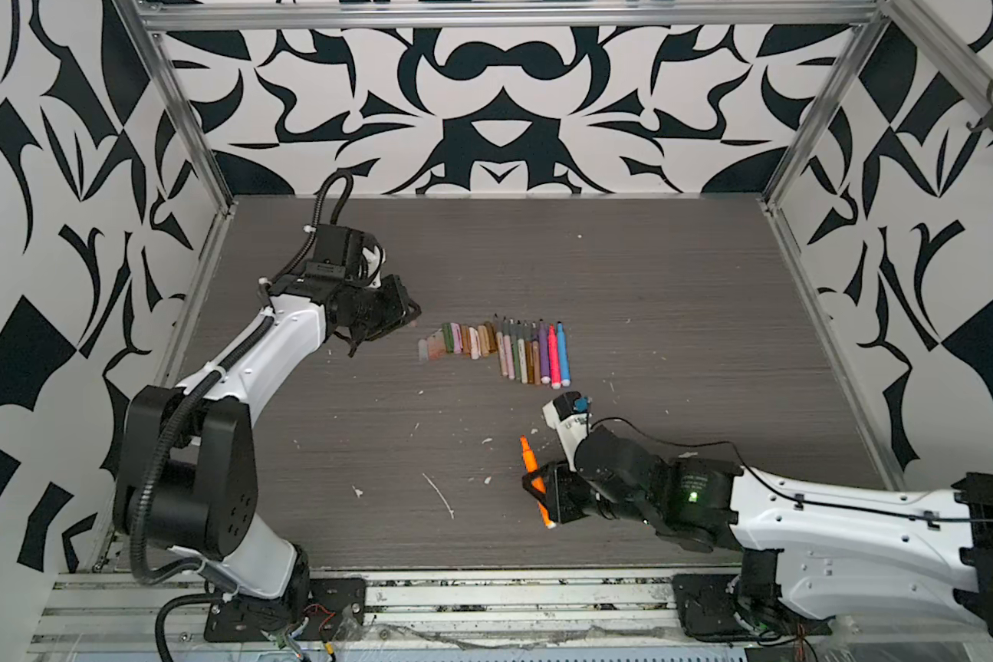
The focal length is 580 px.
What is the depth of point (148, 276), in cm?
101.3
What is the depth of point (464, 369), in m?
0.98
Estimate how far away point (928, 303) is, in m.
0.86
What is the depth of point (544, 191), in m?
1.27
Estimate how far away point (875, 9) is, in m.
0.93
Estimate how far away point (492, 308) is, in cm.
106.2
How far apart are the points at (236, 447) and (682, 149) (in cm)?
101.9
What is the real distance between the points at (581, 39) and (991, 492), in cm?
82.6
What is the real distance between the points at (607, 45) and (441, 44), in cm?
29.2
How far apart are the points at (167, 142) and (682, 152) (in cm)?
100.5
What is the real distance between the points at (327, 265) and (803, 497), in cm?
55.4
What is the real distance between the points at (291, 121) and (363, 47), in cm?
22.0
